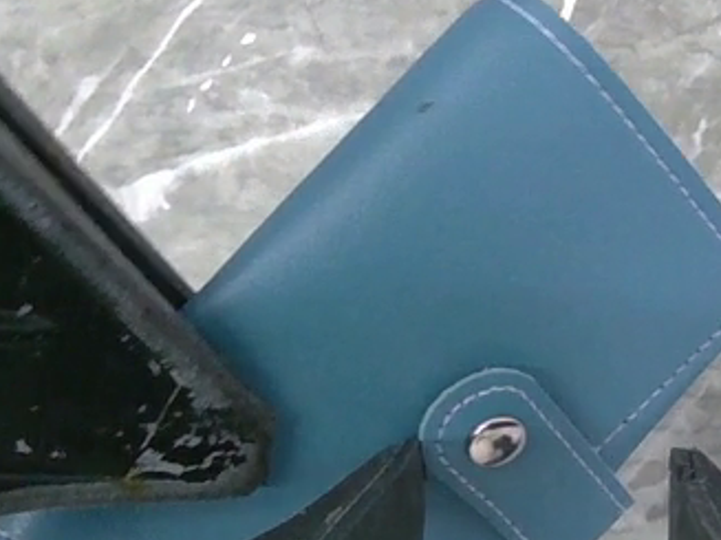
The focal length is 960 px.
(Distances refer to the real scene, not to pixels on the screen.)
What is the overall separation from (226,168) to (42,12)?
88 millimetres

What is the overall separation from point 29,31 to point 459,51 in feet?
0.865

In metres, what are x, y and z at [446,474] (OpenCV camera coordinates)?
(0.013, 0.031, 0.145)

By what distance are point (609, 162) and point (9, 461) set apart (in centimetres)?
8.8

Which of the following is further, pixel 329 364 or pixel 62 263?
pixel 329 364

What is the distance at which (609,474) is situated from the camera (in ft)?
0.488

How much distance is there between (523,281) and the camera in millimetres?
142

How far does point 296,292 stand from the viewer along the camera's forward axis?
13.6 cm

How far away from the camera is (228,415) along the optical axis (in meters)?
0.133

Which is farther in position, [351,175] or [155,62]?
[155,62]

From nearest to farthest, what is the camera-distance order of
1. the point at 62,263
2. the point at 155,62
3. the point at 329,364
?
the point at 62,263
the point at 329,364
the point at 155,62

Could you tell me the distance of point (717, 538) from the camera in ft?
0.312

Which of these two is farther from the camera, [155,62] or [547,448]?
[155,62]

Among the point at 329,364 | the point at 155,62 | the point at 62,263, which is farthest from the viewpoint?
the point at 155,62

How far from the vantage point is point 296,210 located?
5.40 inches

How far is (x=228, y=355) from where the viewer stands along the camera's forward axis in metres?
0.137

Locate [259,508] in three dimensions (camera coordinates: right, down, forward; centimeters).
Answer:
(-1.4, 3.5, 14.5)

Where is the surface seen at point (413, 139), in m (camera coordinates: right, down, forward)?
(0.008, -0.018, 0.134)

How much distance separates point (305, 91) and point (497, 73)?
0.206 meters

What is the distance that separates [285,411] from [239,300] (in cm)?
1.8

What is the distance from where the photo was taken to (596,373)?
0.148 metres

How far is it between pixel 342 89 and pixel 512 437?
0.210m

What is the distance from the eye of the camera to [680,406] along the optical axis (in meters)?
0.279
